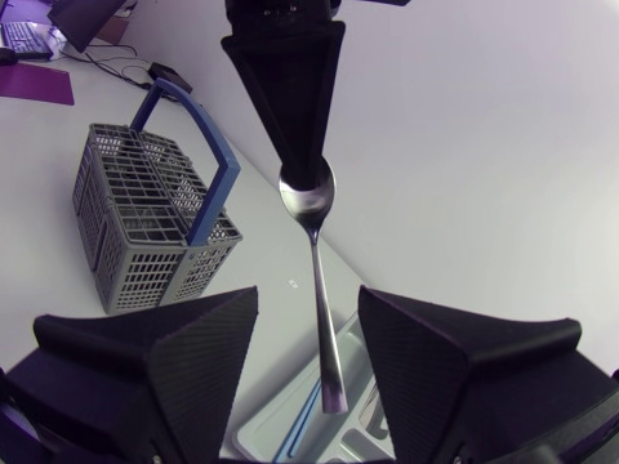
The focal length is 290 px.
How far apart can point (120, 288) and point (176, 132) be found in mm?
629

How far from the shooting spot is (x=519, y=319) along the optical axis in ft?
1.91

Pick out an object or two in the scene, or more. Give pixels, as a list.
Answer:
- spoon (317,290)

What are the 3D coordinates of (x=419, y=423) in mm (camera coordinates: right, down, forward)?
(30, 53, 63)

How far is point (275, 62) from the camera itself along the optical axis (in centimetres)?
10.3

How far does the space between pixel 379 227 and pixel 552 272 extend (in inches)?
18.94

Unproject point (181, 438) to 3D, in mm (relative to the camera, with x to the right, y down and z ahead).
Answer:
(-33, 54, 57)

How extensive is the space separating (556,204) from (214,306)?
2.510 ft

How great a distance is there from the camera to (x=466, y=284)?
64.8 cm

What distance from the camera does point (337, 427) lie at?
0.961 ft

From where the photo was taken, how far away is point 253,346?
37.2 cm

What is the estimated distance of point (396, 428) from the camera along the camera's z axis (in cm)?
8.0

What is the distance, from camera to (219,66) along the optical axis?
0.98 metres

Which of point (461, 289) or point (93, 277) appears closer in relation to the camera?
point (93, 277)

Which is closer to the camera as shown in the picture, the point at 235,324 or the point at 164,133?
the point at 235,324

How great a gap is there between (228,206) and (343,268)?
327mm

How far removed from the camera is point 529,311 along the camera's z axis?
56.7 cm

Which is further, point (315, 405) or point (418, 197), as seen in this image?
point (418, 197)
